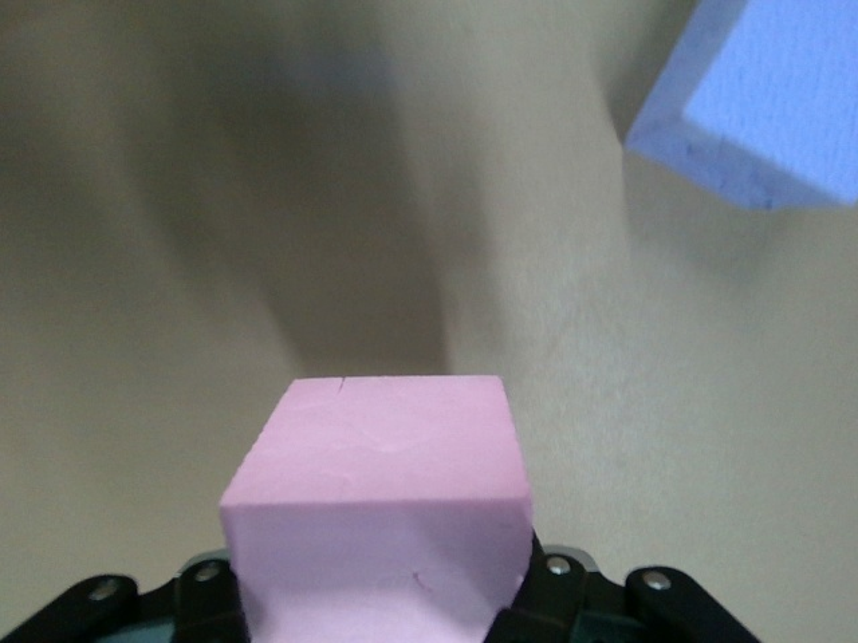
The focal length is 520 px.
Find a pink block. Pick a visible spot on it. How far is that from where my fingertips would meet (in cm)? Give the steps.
Where the fingertips would meet: pixel (397, 512), depth ~ 16.4 cm
Pink block: pixel (377, 512), depth ~ 10.4 cm
Forward = object depth - fingertip depth = 10.4 - 16.4 = -6.0 cm
Right of the fingertips ~ 0.0 cm
Down from the fingertips ~ -2.2 cm
Straight-line distance = sqrt(forward**2 + right**2 + down**2) = sqrt((-6.0)**2 + 0.0**2 + (-2.2)**2) = 6.4 cm
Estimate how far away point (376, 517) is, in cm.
10.4
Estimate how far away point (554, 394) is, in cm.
23.8
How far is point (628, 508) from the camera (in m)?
0.246
